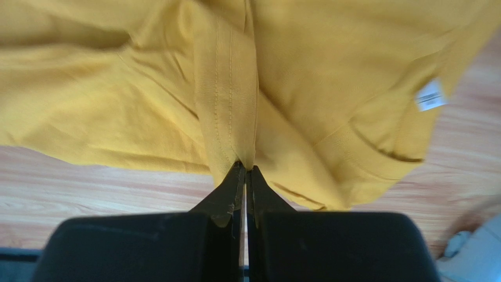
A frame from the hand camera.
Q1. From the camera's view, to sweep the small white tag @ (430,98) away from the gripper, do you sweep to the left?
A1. no

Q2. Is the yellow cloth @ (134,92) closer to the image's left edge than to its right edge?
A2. yes

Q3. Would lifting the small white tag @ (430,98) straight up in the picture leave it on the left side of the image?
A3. no

